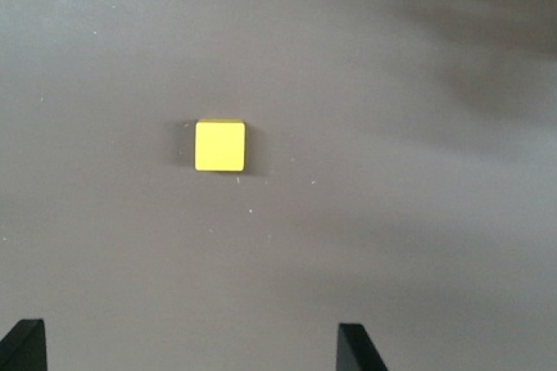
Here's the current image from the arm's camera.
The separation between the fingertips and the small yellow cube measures 35.6 cm.
